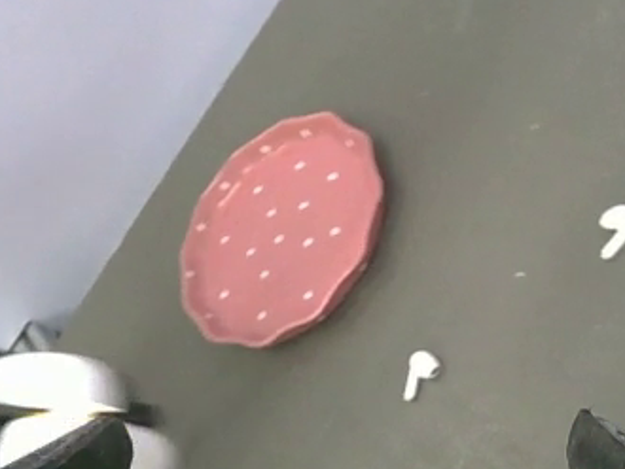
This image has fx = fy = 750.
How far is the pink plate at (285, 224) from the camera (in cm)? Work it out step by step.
True size ≈ 19.6 cm
Edges: (205, 336), (359, 130)
Size in pixels = √((359 − 205)² + (336 − 130)²) = 257 px
Depth = focal length × true size ÷ size in pixels = 750 × 19.6 ÷ 257 = 57.2 cm
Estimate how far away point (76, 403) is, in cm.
22.3
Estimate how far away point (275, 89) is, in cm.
66.9
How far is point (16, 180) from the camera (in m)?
0.694
